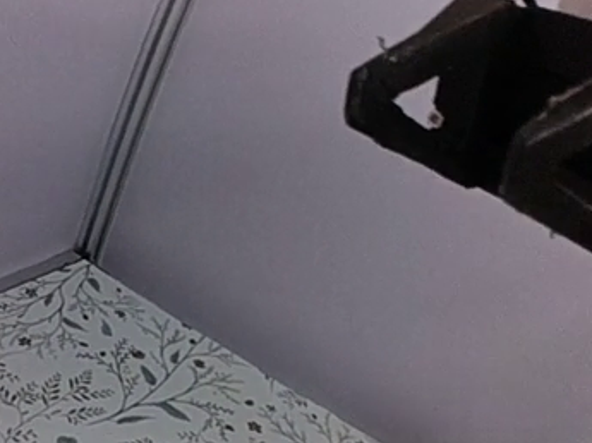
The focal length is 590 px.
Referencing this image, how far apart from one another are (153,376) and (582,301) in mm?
497

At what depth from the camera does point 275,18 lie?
2.202ft

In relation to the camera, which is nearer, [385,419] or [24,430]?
[24,430]

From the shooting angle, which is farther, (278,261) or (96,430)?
(278,261)

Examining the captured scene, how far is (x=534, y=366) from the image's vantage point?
0.663 meters

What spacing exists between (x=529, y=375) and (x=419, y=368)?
0.139 metres

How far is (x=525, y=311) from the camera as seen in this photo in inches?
25.77

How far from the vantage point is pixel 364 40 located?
647 mm

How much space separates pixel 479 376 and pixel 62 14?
0.629m

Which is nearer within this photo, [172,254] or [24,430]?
[24,430]

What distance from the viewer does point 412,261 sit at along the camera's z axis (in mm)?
682

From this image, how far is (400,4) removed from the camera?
0.628 metres

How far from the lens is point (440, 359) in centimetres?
69.5

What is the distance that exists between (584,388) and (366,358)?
0.929 ft

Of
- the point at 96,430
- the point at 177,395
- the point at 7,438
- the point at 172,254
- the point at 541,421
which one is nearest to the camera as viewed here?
the point at 7,438

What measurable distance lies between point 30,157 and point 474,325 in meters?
0.551

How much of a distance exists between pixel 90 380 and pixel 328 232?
1.070ft

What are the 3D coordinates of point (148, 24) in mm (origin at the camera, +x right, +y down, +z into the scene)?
(-181, -247, 689)

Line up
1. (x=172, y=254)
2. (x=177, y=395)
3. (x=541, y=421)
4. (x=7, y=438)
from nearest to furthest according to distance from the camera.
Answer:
(x=7, y=438)
(x=177, y=395)
(x=541, y=421)
(x=172, y=254)

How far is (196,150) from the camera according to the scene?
0.734 m

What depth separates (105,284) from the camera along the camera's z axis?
0.712 m

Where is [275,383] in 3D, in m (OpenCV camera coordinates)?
(-0.024, 0.192, 0.677)

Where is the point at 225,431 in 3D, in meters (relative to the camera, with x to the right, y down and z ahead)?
(-0.070, 0.212, 0.563)
